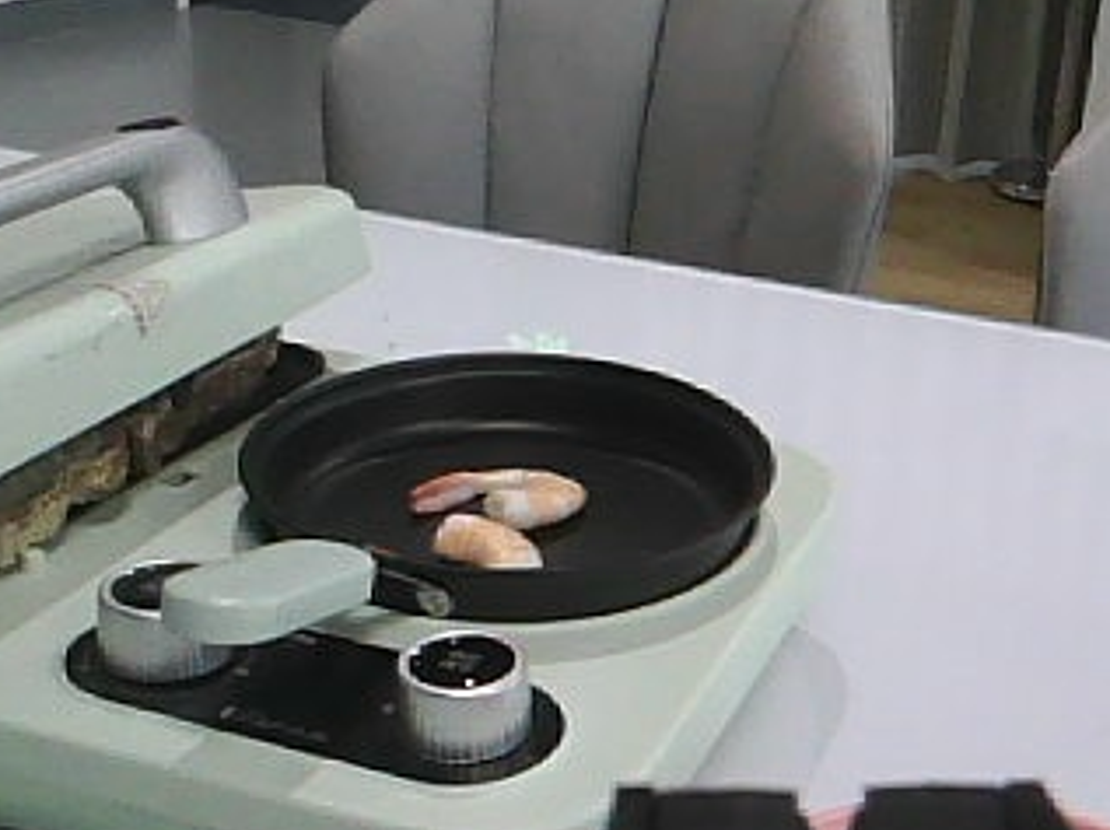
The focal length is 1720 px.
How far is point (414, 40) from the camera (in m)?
1.401
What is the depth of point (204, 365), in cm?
58.1
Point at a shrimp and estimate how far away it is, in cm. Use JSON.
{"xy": [523, 499], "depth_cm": 53.5}
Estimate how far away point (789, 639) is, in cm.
60.3
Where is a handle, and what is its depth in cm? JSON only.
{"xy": [173, 176], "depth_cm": 53.4}
